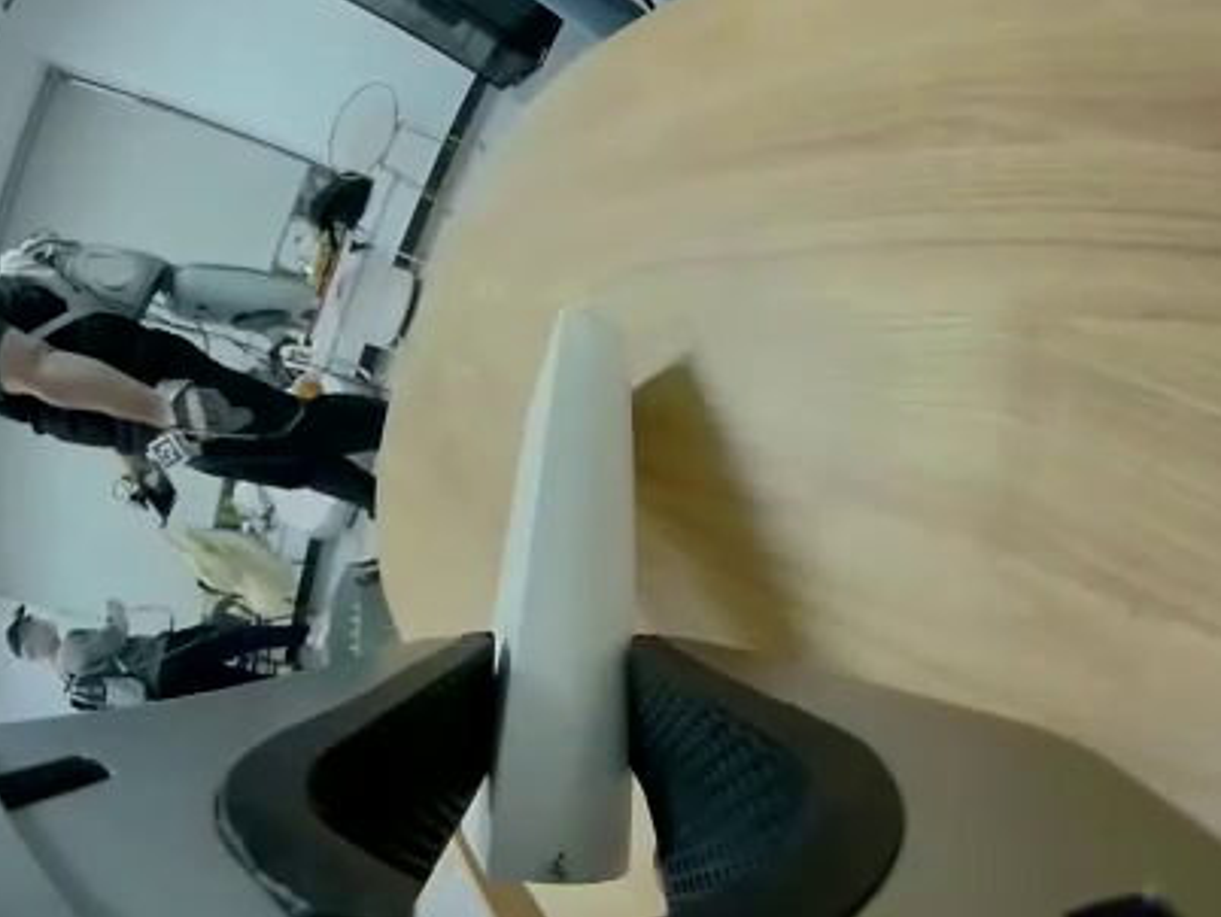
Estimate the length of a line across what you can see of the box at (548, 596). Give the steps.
Real span ≈ 3.1 cm
Endpoints: (500, 593), (633, 602)
Span in the image = √((633 − 500)² + (602 − 593)²) = 133 px
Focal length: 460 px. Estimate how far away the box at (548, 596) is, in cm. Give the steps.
Depth = focal length × real span ÷ span in the image = 460 × 3.1 ÷ 133 = 10.7 cm
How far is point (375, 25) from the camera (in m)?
2.082
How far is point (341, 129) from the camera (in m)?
2.156
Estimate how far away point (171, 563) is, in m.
2.381
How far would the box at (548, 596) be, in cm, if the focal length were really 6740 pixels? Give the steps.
Depth = focal length × real span ÷ span in the image = 6740 × 3.1 ÷ 133 = 157.1 cm
